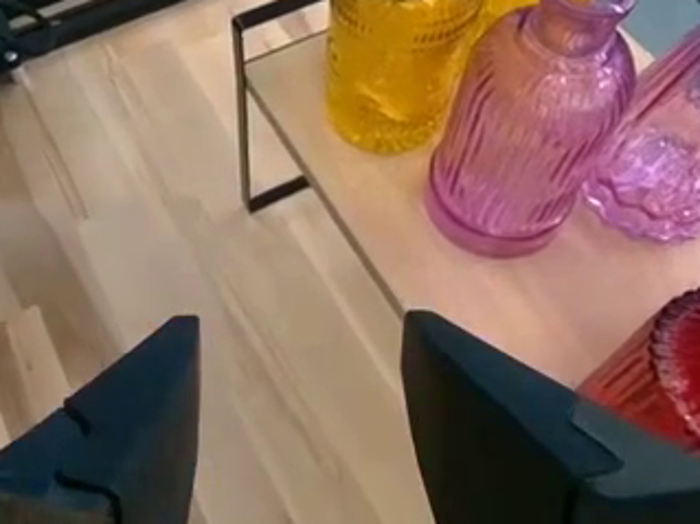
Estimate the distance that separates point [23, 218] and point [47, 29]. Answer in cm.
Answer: 17.9cm.
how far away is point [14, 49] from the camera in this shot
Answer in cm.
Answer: 53.2cm.
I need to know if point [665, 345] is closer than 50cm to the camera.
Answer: Yes.
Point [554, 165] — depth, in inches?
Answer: 11.3in.
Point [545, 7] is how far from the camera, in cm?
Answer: 24.5cm.
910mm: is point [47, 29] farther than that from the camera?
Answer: No.
